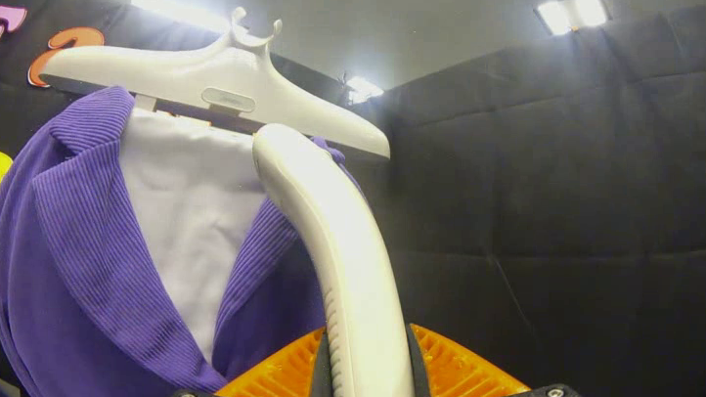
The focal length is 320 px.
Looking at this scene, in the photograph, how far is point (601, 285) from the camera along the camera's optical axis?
1.425 feet

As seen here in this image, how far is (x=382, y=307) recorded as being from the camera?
112mm

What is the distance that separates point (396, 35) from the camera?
6.900 feet

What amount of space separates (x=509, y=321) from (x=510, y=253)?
0.17m

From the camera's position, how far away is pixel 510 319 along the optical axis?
1.851 feet

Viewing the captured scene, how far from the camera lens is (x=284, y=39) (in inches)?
87.56

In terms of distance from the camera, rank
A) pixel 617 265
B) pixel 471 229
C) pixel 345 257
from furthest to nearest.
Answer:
1. pixel 471 229
2. pixel 617 265
3. pixel 345 257

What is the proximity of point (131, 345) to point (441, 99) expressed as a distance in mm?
897

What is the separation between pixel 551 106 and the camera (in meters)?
0.57

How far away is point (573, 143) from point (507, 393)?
24.99 inches

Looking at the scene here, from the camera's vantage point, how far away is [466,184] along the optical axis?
72.0 centimetres

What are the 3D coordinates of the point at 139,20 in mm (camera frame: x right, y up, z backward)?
(-661, 605, -656)

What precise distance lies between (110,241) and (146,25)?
0.94 meters

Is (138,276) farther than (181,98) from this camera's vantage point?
No

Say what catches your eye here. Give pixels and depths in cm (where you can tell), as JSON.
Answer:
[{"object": "white steamer handle", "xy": [341, 263], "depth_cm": 12.1}, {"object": "white hanger", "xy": [215, 78]}, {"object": "purple jacket", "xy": [77, 283]}, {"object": "white shirt", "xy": [185, 214], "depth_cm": 21.7}]

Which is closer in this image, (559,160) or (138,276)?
(138,276)

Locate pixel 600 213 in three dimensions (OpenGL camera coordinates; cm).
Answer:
(45.5, -3.7, -46.3)

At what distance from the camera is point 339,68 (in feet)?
8.68
